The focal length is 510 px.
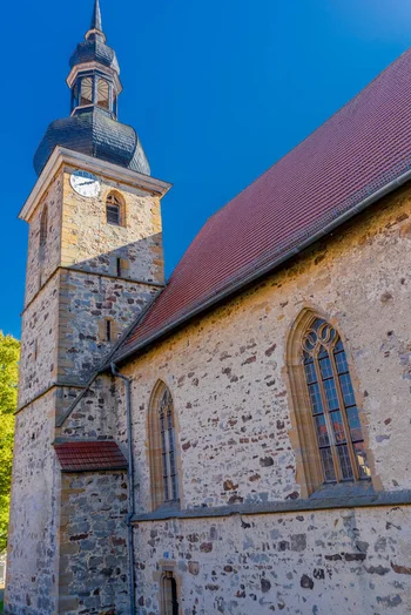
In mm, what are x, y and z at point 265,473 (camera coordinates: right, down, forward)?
(867, 2383, 7269)

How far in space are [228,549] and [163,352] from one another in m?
3.94

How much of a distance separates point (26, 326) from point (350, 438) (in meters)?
10.3

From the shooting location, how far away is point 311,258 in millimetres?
7272

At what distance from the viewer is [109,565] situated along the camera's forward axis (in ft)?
32.1

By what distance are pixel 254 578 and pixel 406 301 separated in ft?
14.4

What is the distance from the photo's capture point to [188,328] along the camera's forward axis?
953 centimetres

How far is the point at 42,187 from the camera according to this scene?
49.3 ft

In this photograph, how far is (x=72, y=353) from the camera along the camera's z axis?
11.5 meters

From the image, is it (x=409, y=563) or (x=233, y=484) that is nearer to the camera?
(x=409, y=563)

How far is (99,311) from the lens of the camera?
12435mm

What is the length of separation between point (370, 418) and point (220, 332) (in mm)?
3318

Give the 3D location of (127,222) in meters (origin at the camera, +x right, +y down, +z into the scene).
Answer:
(-2.23, -2.43, 14.45)

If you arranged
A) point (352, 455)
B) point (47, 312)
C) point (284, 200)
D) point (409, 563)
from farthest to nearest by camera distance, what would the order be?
1. point (47, 312)
2. point (284, 200)
3. point (352, 455)
4. point (409, 563)

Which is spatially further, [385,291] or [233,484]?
[233,484]

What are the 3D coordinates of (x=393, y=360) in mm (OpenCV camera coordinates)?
(2181, 619, 5884)

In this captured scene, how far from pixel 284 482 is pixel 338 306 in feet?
8.25

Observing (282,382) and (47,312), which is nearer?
(282,382)

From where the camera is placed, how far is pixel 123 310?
12.9 meters

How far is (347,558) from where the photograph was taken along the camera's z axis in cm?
590

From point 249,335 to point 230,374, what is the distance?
0.74 meters

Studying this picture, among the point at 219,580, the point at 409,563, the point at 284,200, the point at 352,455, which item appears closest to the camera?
the point at 409,563

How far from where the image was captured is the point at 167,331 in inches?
378
